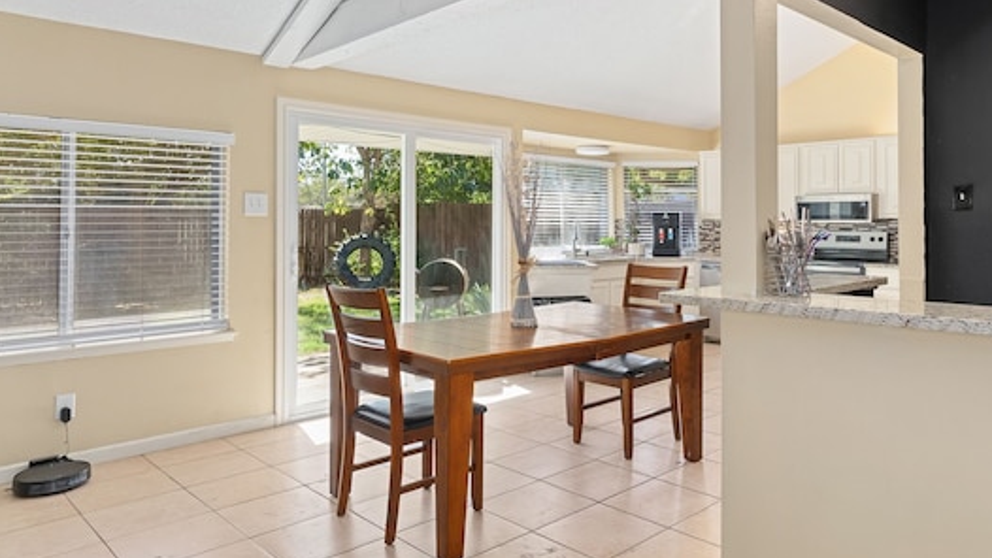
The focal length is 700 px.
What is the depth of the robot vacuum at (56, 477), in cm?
313.7
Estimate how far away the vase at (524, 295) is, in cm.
327.3
